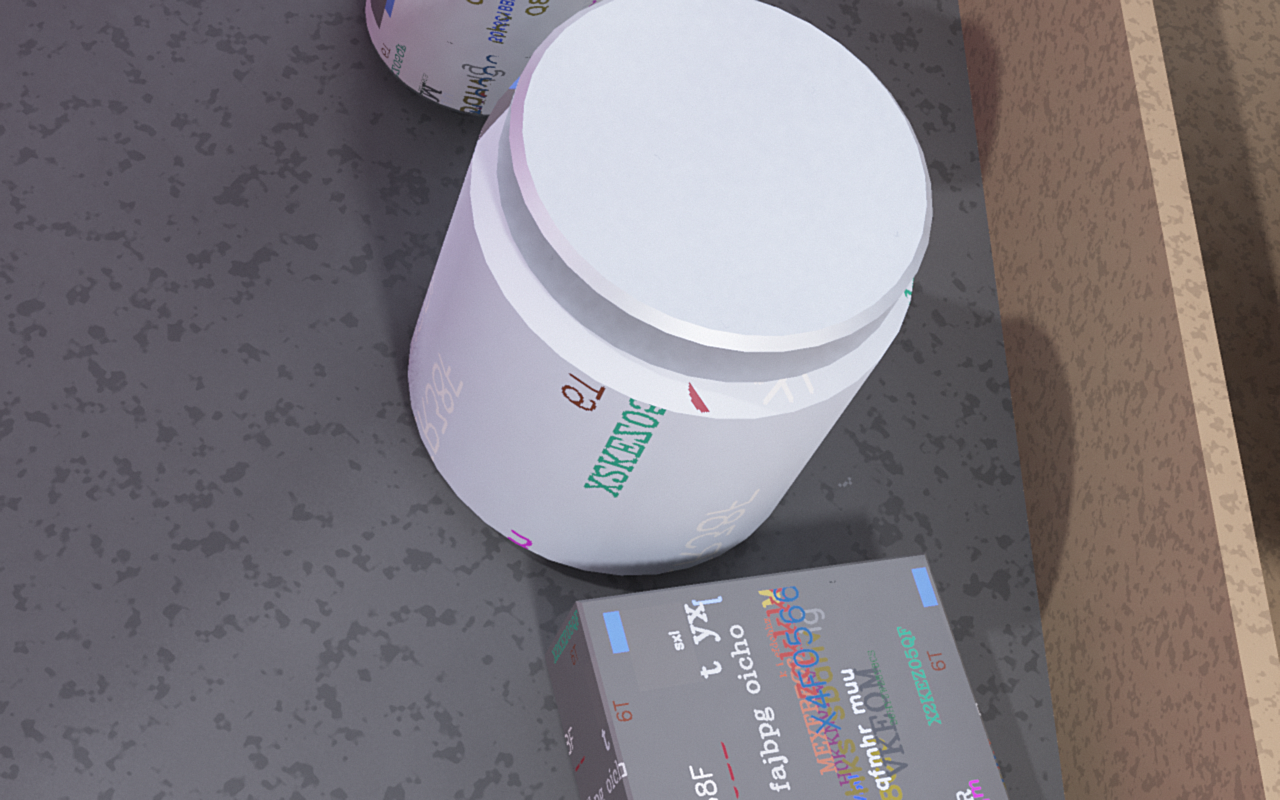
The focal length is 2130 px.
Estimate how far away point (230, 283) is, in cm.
45.8
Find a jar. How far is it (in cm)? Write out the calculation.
Location: (665, 280)
Endpoints: (454, 213), (881, 356)
Apparent size = sqrt((881 - 454)**2 + (356 - 213)**2) = 450 px
True size ~ 8.4 cm
Depth = focal length * true size / apparent size = 2130 * 8.4 / 450 = 39.8 cm
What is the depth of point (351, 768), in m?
0.412
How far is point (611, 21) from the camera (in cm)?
39.7
